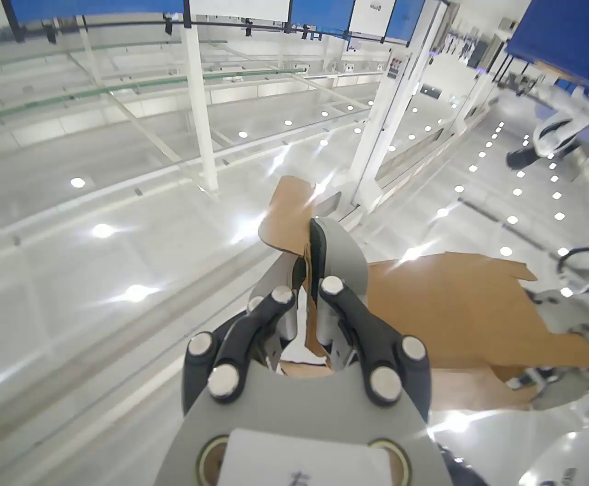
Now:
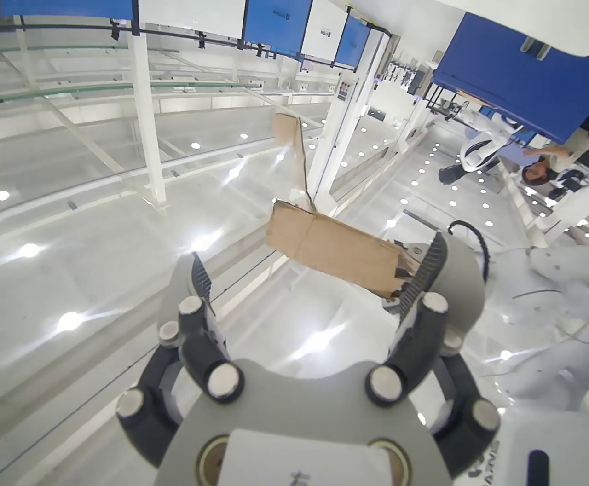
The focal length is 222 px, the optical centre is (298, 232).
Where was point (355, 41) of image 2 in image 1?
[408, 13]
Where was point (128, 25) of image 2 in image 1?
[180, 18]
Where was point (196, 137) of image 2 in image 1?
[244, 126]
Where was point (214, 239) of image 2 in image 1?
[259, 225]
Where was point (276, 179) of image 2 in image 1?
[320, 166]
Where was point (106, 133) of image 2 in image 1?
[163, 125]
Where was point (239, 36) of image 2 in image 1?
[285, 19]
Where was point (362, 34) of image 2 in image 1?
[416, 5]
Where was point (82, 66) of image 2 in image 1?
[139, 63]
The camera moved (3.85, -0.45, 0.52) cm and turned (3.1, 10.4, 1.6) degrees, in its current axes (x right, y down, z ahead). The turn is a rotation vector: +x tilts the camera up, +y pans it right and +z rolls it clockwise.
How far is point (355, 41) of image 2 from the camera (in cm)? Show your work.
Same point in image 1: (408, 13)
Lens distortion: too large to triangulate
Estimated depth ≈ 444.0 cm
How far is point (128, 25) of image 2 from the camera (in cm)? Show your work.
Same point in image 1: (180, 18)
Lens distortion: too large to triangulate
Estimated depth ≈ 229.2 cm
